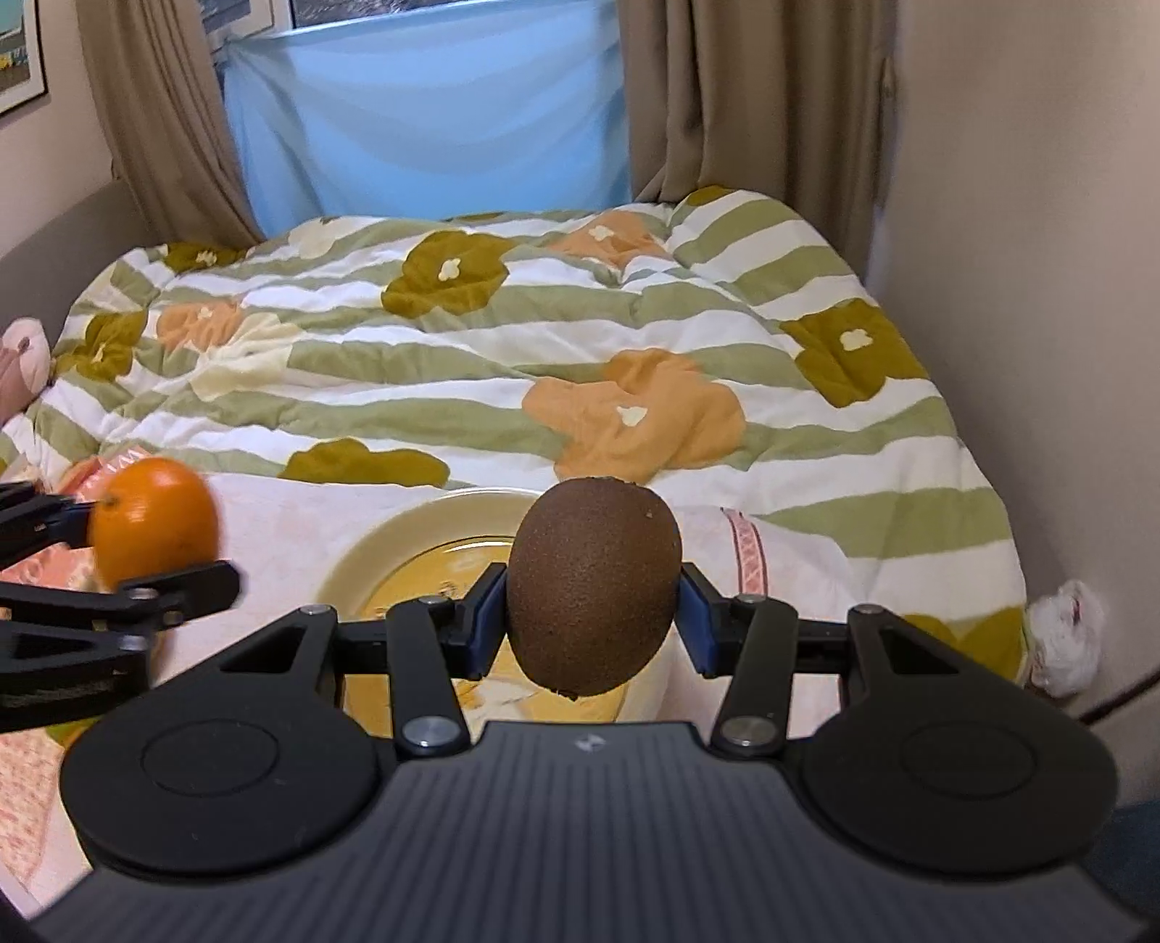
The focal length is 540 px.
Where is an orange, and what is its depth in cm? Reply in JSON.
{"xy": [154, 519], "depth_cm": 13.6}
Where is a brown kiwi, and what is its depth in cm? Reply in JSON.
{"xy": [593, 586], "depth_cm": 11.7}
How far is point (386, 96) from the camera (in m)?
1.148
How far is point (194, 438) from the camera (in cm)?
73.3
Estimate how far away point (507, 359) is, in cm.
77.7
